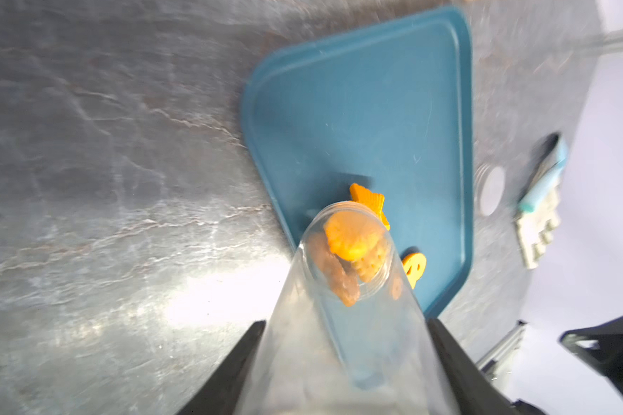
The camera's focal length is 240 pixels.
Figure out the distance from the fingertips to the teal tray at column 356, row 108. [centimeters] A rough figure will do.
Approx. 13 cm.
